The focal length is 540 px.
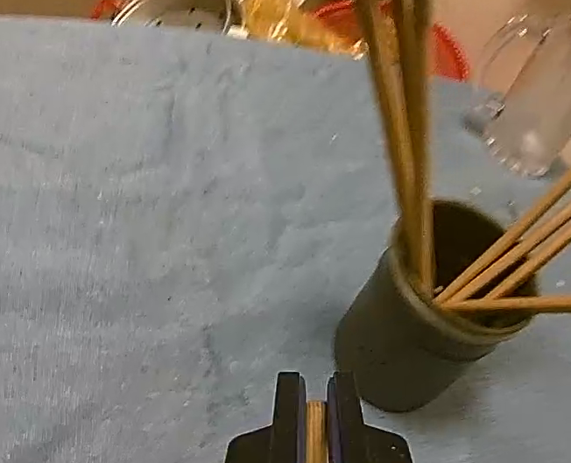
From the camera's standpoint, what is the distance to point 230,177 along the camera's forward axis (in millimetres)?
380

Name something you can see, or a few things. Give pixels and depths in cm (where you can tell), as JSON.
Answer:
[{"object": "dark cup", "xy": [409, 340], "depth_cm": 24.7}, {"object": "blue cloth", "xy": [1, 262], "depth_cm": 28.6}, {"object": "clear glass mug", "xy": [553, 95]}, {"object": "metal pot", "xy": [177, 3], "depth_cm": 82.5}]

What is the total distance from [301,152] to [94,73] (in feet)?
0.612

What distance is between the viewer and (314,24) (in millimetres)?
883

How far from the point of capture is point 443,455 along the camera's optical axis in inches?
11.18

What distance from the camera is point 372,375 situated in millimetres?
280

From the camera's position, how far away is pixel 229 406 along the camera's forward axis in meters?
0.272

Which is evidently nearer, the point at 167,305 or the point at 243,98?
the point at 167,305

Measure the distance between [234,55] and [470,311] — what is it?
0.335 metres

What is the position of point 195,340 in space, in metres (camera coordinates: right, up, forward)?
(-0.050, -0.060, 0.292)

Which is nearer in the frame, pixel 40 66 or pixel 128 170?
pixel 128 170

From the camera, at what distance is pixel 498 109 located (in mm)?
504

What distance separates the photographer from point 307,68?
502 mm

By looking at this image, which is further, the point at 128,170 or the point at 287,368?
the point at 128,170

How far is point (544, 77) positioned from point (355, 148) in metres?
0.190

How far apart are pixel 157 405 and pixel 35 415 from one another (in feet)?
0.210

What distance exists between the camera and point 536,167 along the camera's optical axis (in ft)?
1.634

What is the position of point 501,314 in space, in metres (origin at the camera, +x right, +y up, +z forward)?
(0.105, -0.040, 0.246)
